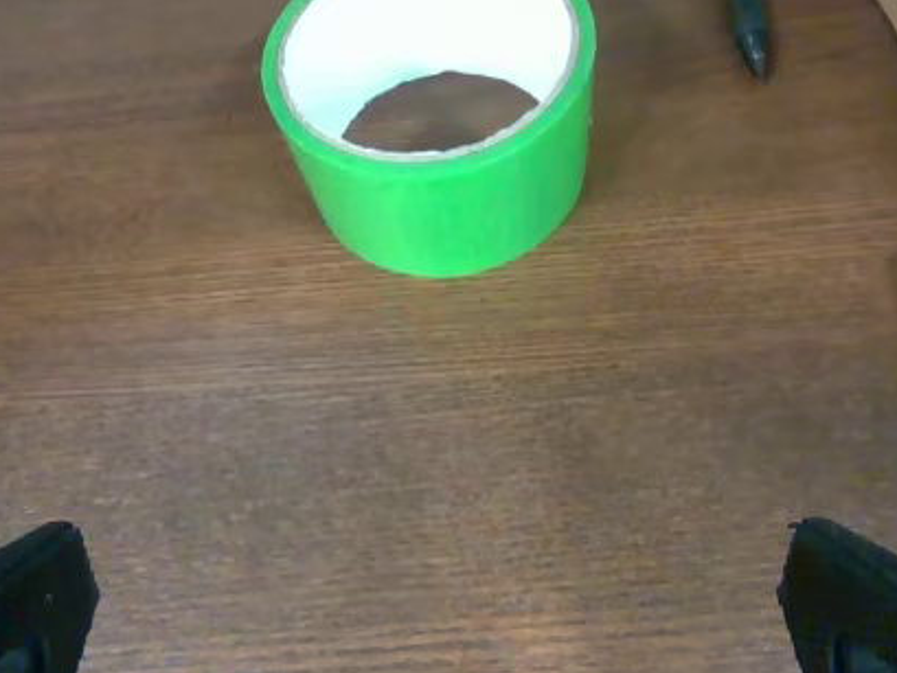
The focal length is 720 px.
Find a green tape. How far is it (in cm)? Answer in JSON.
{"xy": [428, 7], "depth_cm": 22.4}
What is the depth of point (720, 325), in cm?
19.4
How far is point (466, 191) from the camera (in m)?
0.18
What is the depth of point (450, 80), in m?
0.25
